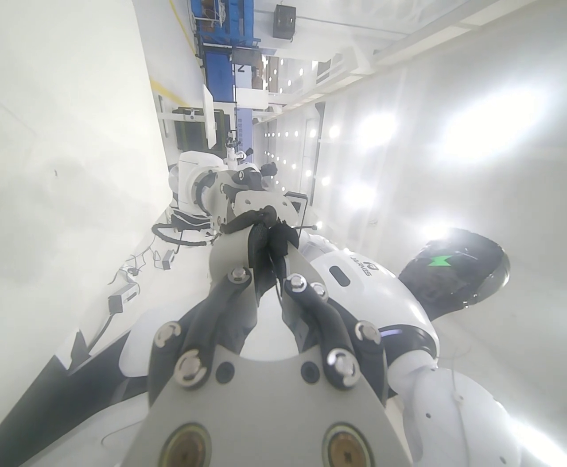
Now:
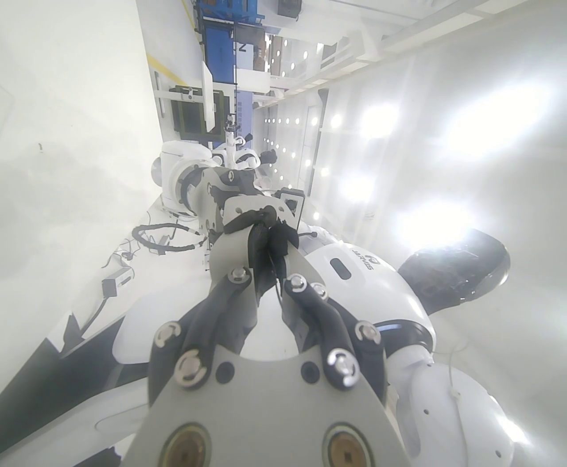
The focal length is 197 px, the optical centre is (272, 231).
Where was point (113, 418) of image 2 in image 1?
[119, 433]
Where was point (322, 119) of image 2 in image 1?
[320, 131]
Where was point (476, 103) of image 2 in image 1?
[471, 108]
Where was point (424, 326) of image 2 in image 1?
[426, 331]
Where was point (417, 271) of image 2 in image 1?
[418, 276]
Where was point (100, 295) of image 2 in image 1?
[106, 312]
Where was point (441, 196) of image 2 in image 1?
[444, 200]
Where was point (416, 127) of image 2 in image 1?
[413, 134]
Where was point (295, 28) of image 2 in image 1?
[290, 48]
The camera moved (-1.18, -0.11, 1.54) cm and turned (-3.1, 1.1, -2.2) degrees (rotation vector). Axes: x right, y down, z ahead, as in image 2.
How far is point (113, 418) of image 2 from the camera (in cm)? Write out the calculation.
Match in image 1: (119, 433)
Lens distortion: small
Corrected for the turn = (119, 433) rotated by (3.1, -1.1, 2.2) degrees = (114, 409)
Parallax in y = 409 - 418 = -9 px, too small to triangulate
Depth ~ 34.5 cm
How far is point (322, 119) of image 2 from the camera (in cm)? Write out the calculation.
Match in image 1: (320, 131)
Lens distortion: small
Corrected for the turn = (320, 131) rotated by (3.1, -1.1, 2.2) degrees = (321, 120)
Parallax in x = 321 - 322 = -1 px, too small to triangulate
Depth ~ 617.2 cm
